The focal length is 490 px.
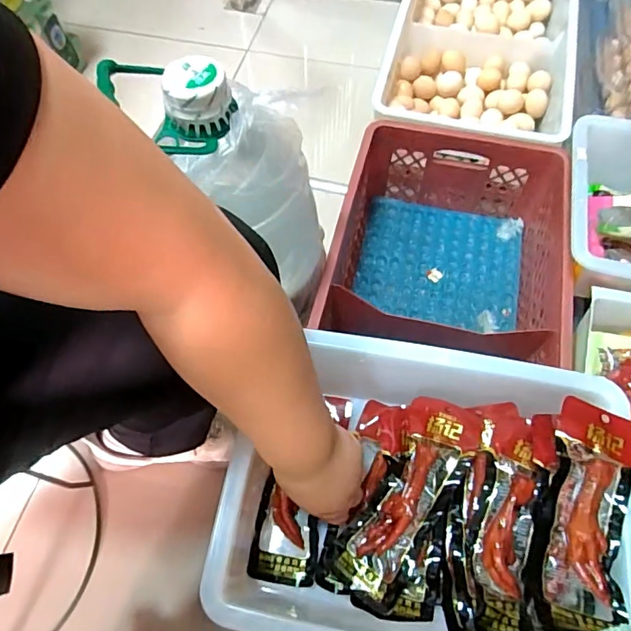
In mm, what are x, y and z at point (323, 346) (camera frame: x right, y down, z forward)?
(8, 33, 512)

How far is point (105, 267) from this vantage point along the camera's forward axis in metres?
0.219

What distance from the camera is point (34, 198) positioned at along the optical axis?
18.5cm

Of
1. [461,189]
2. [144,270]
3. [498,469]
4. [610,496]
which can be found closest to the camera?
[144,270]

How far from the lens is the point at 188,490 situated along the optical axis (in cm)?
73.8

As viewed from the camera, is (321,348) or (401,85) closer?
(321,348)

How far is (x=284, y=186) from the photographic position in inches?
20.92

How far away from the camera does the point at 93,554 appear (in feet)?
2.271

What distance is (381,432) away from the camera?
0.551m

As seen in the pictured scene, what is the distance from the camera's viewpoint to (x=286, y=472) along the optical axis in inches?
15.78

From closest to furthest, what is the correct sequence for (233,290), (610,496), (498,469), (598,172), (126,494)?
1. (233,290)
2. (610,496)
3. (498,469)
4. (126,494)
5. (598,172)

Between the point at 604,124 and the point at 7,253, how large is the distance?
0.839m

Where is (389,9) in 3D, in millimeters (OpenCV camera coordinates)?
(195, -809, 1336)

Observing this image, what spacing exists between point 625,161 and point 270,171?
2.017ft

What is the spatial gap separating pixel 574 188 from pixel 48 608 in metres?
0.932

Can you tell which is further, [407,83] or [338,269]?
[407,83]

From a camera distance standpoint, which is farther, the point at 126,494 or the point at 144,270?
the point at 126,494

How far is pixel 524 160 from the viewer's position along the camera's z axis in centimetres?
82.1

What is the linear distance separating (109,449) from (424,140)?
2.272 ft

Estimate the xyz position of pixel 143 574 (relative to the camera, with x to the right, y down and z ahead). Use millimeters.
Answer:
(-245, 369, 684)

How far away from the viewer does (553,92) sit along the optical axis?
3.101 ft

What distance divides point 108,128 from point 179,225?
0.170 ft

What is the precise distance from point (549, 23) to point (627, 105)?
19.36 inches
